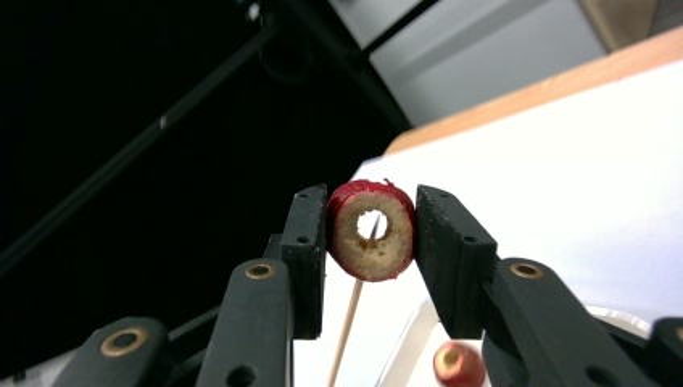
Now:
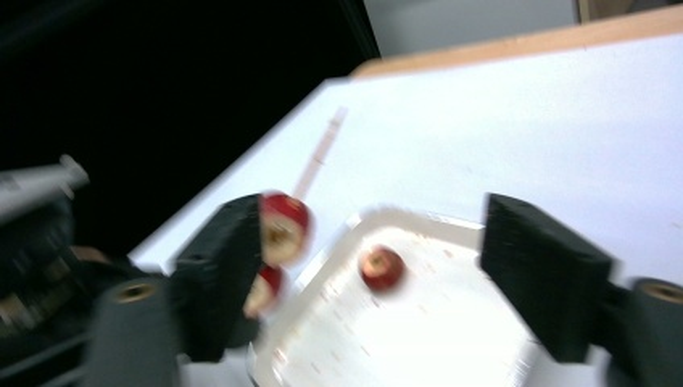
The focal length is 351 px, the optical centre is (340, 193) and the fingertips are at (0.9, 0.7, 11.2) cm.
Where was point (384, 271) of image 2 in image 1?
[463, 375]
